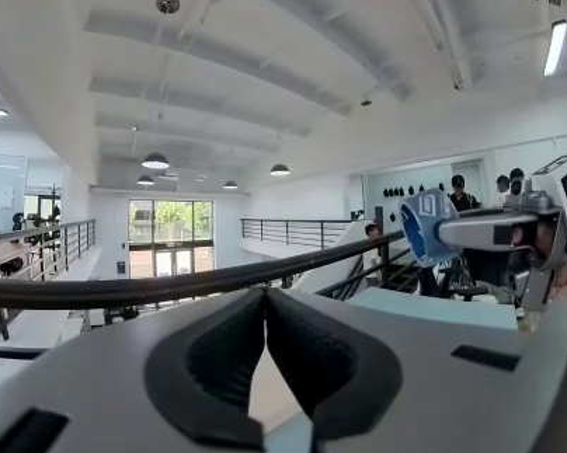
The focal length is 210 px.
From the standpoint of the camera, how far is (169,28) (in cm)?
184.7

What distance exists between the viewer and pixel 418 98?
3.64 m

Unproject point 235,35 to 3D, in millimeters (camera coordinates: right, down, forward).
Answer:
(-637, -2685, 2207)

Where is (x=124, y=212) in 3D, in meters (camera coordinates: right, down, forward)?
(-4.593, -0.260, 5.179)

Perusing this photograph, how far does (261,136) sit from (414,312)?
561.2 centimetres

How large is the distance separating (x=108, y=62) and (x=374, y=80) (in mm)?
4820

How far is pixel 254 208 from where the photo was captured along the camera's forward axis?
6791 millimetres

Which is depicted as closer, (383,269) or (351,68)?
(383,269)

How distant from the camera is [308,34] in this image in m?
2.20

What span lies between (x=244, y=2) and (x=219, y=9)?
339 mm

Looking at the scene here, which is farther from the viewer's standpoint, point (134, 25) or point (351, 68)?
point (351, 68)

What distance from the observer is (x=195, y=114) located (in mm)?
3993

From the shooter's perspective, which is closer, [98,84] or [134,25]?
[134,25]

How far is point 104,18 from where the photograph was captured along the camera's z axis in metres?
1.33

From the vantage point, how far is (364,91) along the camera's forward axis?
3816 mm

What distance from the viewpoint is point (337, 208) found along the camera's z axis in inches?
219.72

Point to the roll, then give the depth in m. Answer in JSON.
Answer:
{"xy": [424, 226], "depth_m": 0.214}

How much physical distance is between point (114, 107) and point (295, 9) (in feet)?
13.06
